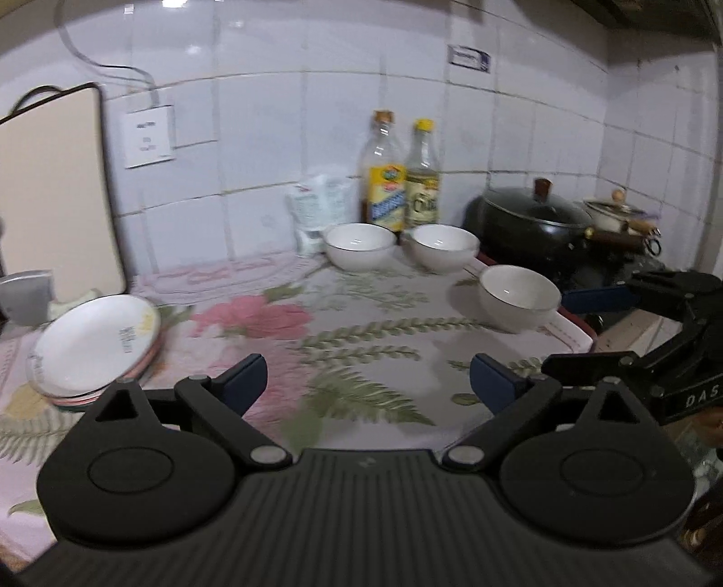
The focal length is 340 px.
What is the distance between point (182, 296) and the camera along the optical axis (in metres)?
0.496

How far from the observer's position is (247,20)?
41.6cm

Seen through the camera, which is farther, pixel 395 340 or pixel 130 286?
pixel 130 286

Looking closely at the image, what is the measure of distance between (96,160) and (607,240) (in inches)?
33.71

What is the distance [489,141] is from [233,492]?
2.795 ft

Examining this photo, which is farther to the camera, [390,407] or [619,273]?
[619,273]

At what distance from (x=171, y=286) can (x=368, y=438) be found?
0.428m

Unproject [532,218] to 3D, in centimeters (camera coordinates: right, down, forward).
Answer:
(31.1, -11.4, 56.6)

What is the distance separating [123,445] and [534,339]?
0.472 metres

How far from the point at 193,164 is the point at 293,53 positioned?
0.852ft

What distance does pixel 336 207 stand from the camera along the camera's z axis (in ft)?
2.039

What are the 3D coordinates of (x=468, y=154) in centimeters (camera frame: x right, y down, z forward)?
(24.5, -29.7, 73.2)

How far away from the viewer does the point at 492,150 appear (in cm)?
75.7

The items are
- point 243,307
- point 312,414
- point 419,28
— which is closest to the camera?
point 312,414

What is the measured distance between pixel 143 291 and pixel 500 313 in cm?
56.7

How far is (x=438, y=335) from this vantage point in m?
0.434

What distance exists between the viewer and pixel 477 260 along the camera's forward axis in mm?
638

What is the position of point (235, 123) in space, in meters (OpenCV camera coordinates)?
(-0.220, -0.267, 0.502)

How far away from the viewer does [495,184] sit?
2.654 ft

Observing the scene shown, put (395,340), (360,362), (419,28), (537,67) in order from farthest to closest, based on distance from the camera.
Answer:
(537,67)
(419,28)
(395,340)
(360,362)

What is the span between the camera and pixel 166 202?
20.04 inches

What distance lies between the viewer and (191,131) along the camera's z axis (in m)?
0.474

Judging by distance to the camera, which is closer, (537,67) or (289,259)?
(289,259)
